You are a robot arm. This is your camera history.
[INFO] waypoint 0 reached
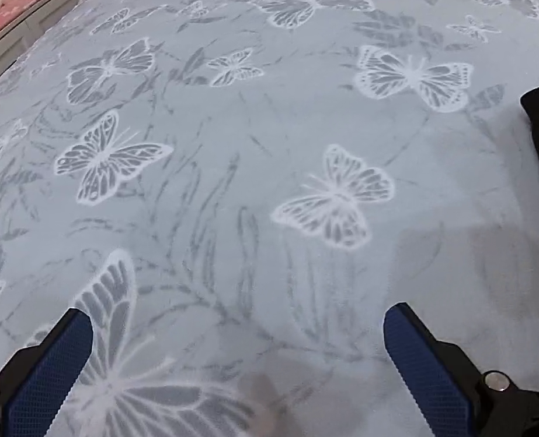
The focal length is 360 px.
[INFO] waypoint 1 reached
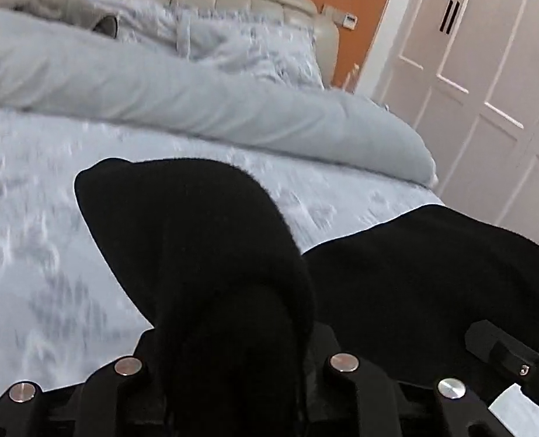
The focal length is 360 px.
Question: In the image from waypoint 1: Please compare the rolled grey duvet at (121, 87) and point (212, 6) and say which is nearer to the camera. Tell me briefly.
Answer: I'd say the rolled grey duvet at (121, 87).

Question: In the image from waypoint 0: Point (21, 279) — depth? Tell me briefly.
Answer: Somewhere near 21.8cm.

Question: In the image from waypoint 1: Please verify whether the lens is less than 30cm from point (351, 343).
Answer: Yep.

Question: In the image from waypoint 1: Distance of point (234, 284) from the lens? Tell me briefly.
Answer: Its depth is about 7.9cm.

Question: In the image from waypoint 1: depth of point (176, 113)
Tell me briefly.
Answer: Roughly 83.4cm from the viewpoint.

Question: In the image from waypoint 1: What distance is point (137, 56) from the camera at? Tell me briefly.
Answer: 85.4cm.

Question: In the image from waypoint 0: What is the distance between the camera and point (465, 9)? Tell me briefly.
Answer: About 35.7cm from the camera.

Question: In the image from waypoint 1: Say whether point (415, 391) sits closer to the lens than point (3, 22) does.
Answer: Yep.

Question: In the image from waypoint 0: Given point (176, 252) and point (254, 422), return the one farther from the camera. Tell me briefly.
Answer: Point (176, 252) is deeper.

